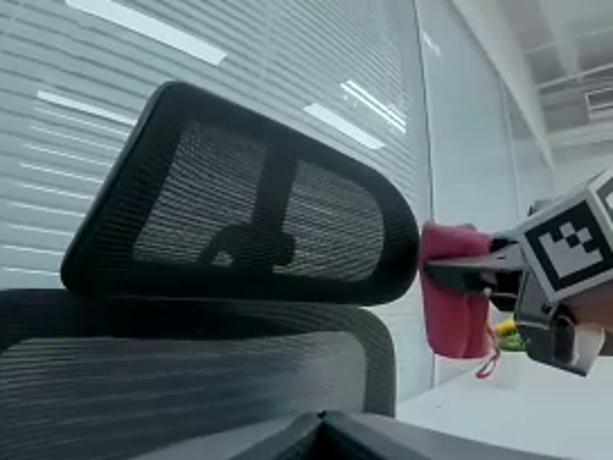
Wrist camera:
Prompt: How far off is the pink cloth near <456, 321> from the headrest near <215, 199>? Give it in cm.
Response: 26.3 centimetres

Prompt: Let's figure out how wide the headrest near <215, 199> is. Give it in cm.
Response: 17.3 centimetres

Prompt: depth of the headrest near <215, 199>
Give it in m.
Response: 0.267 metres

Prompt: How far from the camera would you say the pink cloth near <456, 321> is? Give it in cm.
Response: 33.1 centimetres

